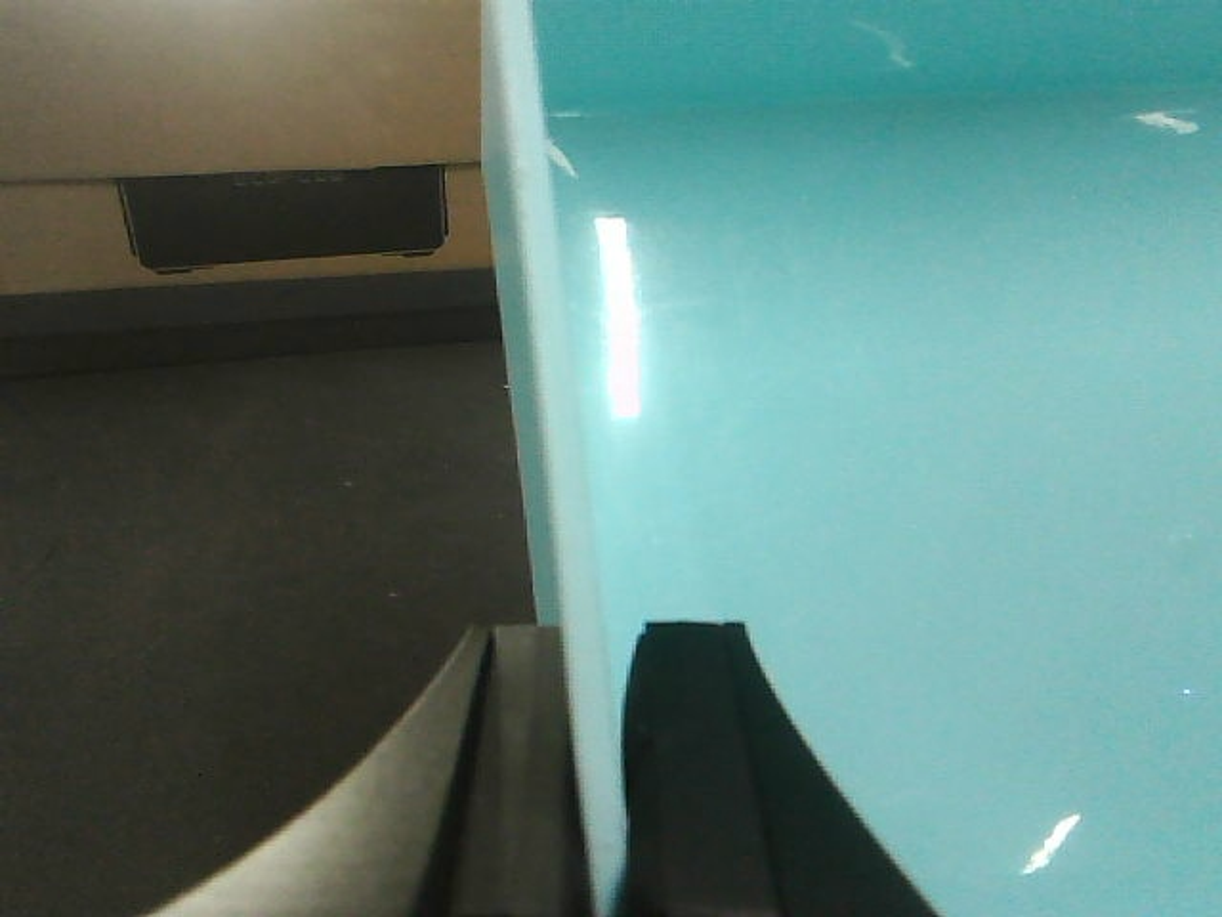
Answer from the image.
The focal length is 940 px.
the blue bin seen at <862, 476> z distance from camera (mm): 205
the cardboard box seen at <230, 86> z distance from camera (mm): 695
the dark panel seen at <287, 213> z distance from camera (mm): 753
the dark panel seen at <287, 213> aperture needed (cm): 6.9
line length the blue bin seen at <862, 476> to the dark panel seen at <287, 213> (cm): 64.8
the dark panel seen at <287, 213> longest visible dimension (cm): 24.3
